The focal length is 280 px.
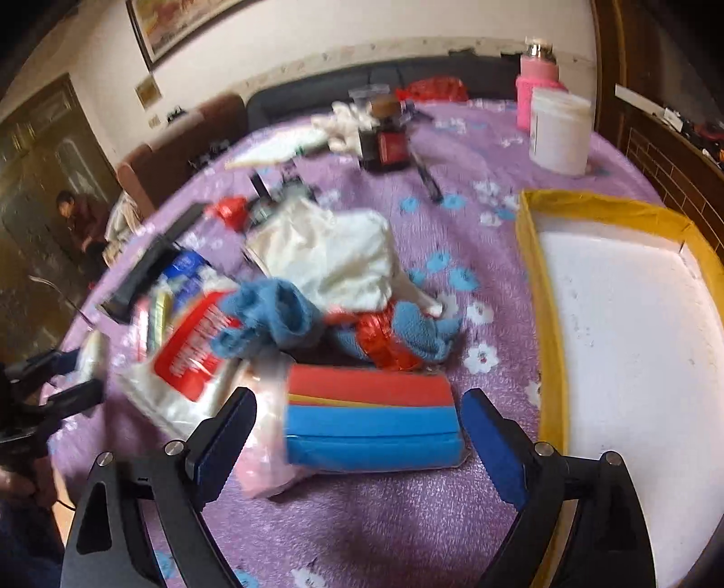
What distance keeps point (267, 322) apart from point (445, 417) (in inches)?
3.81

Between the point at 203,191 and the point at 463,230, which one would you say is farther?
the point at 203,191

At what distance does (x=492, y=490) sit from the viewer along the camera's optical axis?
10.5 centimetres

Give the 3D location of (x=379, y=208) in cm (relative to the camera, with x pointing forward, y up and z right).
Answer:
(25.5, 10.0, 2.1)

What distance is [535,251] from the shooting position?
141 millimetres

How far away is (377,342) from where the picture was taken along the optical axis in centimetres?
14.1

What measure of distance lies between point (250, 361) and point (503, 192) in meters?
0.276

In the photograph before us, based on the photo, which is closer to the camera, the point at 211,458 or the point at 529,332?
the point at 211,458

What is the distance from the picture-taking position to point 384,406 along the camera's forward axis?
0.121m

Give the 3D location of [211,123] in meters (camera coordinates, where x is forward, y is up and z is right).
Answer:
(1.226, 1.140, -0.881)

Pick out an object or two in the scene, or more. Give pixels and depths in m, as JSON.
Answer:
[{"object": "sponge pack", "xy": [371, 419], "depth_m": 0.116}]

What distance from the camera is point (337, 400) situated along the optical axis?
0.120m

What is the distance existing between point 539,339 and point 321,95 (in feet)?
5.252

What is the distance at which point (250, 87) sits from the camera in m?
1.325

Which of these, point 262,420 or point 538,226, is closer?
point 262,420

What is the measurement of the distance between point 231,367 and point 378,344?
0.087 meters

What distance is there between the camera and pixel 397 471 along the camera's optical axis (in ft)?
0.403

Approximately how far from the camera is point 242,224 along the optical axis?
0.291m
